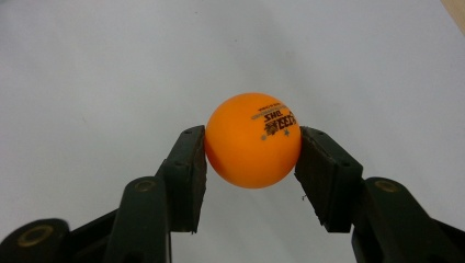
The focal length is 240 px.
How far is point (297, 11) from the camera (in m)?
0.19
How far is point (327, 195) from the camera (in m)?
0.07
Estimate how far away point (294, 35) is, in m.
0.19
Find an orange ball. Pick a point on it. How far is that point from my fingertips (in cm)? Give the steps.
Where the fingertips would meet: pixel (250, 145), depth ≈ 11.2 cm
Orange ball: pixel (252, 129), depth ≈ 7.3 cm
Forward = object depth − fingertip depth = 7.3 − 11.2 = -3.9 cm
Right of the fingertips ≈ -0.3 cm
Down from the fingertips ≈ -0.7 cm
Distance = √(forward² + right² + down²) = √((-3.9)² + (-0.3)² + (-0.7)²) = 4.0 cm
